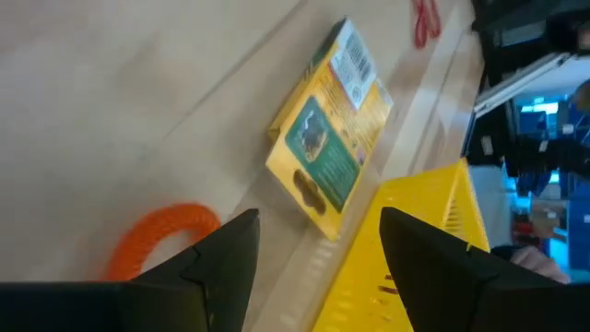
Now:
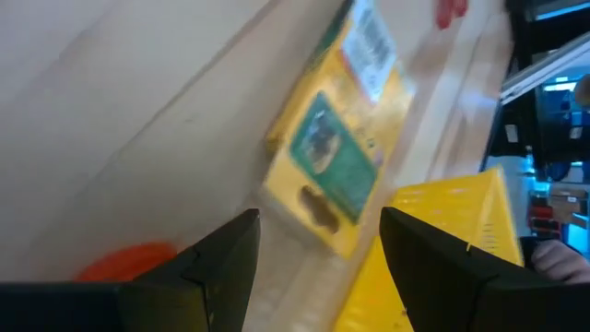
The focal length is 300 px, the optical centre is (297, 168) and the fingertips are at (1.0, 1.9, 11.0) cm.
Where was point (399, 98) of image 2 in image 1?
[379, 107]
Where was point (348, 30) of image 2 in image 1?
[336, 50]
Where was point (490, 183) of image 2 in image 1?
[456, 173]
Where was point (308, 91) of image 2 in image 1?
[302, 95]
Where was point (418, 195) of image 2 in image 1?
[397, 188]
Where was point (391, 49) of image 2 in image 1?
[371, 67]
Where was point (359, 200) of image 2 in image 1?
[344, 189]
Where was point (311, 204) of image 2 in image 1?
[302, 187]
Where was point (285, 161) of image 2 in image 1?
[282, 149]
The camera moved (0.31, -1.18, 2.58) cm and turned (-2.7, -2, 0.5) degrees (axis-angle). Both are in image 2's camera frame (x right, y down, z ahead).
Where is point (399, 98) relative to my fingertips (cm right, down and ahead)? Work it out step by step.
In image 1: (379, 107)
Lens distortion: small
Without the rotation = (379, 107) rotated by (2.7, 2, -0.5) degrees = (391, 91)
Shift in x = 391 - 399 = -8 px, too small to triangulate
Depth ≈ 17.6 cm
Right of the camera = (x - centre x) · depth / focal length = (399 - 297) · 17.6 / 300 = 6.0 cm
Down from the camera = (y - centre y) · depth / focal length = (98 - 168) · 17.6 / 300 = -4.1 cm
From the fingertips = (right, down, depth) - fingertips = (6.0, -4.1, 17.6) - (1.0, 1.9, 11.0) = (5.0, -6.0, 6.6) cm
Would the fingertips close on that exact spot? no
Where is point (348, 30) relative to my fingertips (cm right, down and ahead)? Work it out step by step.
In image 1: (336, 50)
Lens distortion: small
Without the rotation = (336, 50) rotated by (2.7, 2, -0.5) degrees = (346, 32)
Shift in x = 346 - 348 = -2 px, too small to triangulate
Depth ≈ 13.9 cm
Right of the camera = (x - centre x) · depth / focal length = (348 - 297) · 13.9 / 300 = 2.4 cm
Down from the camera = (y - centre y) · depth / focal length = (30 - 168) · 13.9 / 300 = -6.4 cm
From the fingertips = (right, down, depth) - fingertips = (2.4, -6.4, 13.9) - (1.0, 1.9, 11.0) = (1.4, -8.3, 2.9) cm
Would the fingertips close on that exact spot? no
